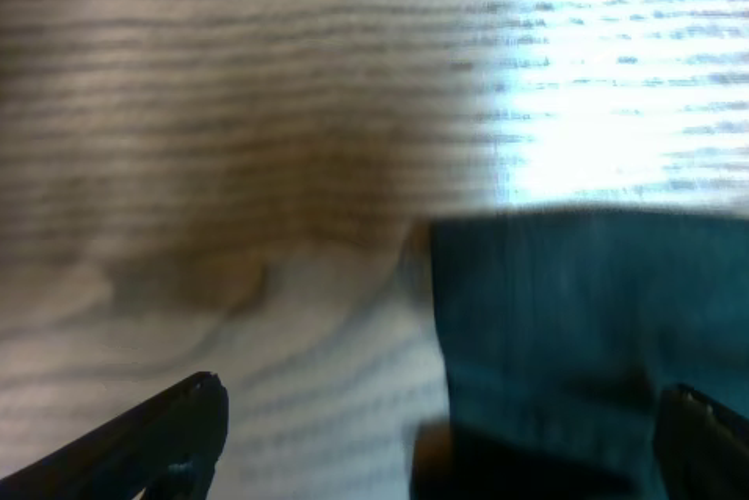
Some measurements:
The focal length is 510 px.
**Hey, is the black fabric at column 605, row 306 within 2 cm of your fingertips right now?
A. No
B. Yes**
A

